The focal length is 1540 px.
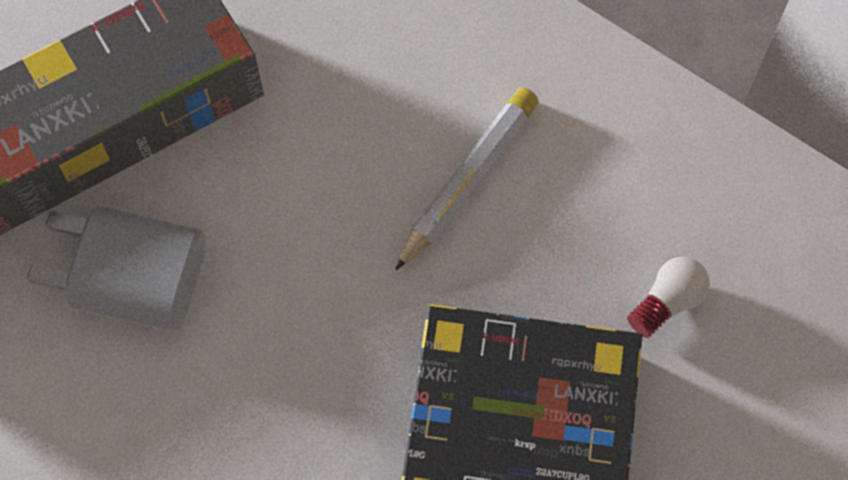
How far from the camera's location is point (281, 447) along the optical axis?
1.851 ft

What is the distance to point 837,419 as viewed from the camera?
1.863 ft

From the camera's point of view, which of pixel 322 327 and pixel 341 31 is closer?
pixel 322 327

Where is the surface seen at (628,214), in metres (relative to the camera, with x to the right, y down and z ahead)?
(0.079, -0.010, 0.597)

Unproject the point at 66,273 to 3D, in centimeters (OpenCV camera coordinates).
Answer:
(-13.3, 1.3, 57.4)

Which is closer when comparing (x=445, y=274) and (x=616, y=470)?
(x=616, y=470)

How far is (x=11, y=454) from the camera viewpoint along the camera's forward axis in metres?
0.564

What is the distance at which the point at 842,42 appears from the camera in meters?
0.683

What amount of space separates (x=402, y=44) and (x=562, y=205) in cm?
9.4

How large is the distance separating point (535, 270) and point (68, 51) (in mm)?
195

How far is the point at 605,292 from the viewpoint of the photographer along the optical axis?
585 millimetres

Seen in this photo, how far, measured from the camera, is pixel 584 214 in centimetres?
59.7

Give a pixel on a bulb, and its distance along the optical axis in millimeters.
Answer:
(671, 294), 567 millimeters

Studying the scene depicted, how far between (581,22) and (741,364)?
0.507 ft

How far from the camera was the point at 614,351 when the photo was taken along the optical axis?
0.549 m

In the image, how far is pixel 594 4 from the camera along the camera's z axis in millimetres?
1201

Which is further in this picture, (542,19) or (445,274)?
(542,19)

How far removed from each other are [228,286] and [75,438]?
3.14 inches
